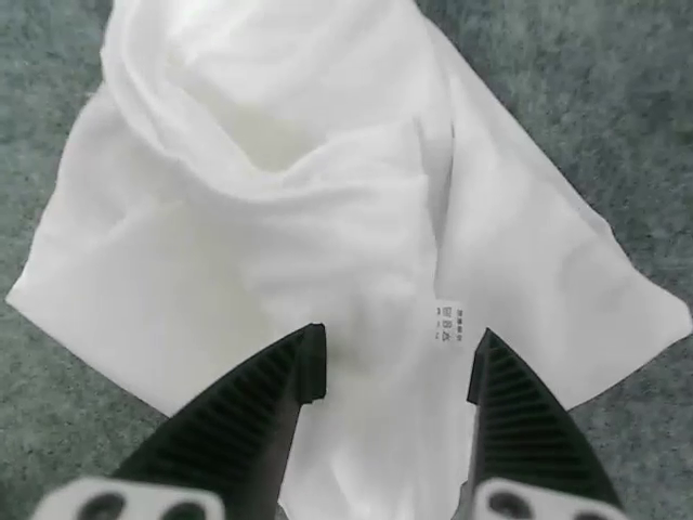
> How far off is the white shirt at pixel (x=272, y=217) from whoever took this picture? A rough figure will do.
The camera is separated from the white shirt at pixel (x=272, y=217) by 0.13 m.
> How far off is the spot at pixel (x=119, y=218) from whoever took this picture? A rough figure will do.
The camera is separated from the spot at pixel (x=119, y=218) by 0.14 m.
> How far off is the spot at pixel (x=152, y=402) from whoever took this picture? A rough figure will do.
The camera is separated from the spot at pixel (x=152, y=402) by 0.15 m.
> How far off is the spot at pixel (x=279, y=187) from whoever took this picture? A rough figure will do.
The camera is separated from the spot at pixel (x=279, y=187) by 0.13 m.
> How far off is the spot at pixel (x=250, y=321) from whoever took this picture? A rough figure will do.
The camera is separated from the spot at pixel (x=250, y=321) by 0.15 m.
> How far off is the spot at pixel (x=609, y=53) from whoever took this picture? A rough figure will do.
The camera is separated from the spot at pixel (x=609, y=53) by 0.14 m.
